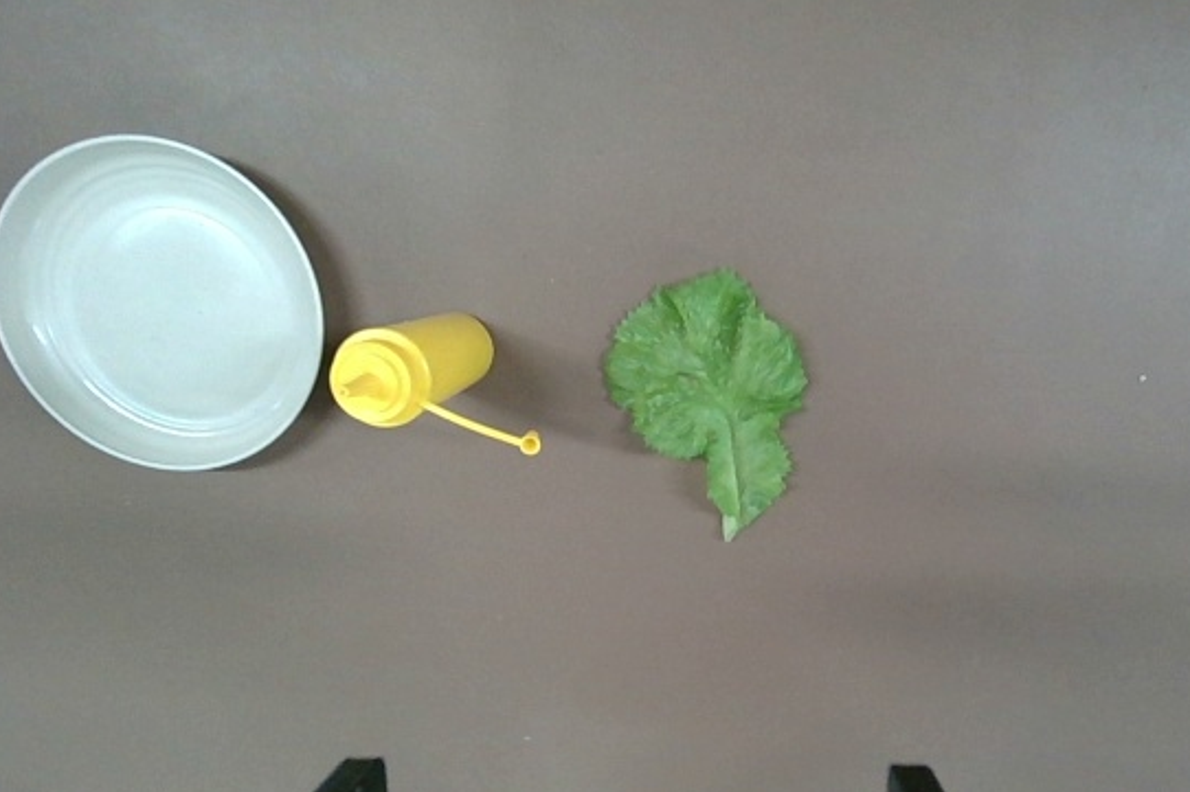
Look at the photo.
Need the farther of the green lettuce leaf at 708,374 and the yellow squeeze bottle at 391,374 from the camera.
green lettuce leaf
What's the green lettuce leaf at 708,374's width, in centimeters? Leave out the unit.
14.0
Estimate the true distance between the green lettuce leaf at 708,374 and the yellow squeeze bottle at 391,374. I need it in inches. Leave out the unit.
7.8
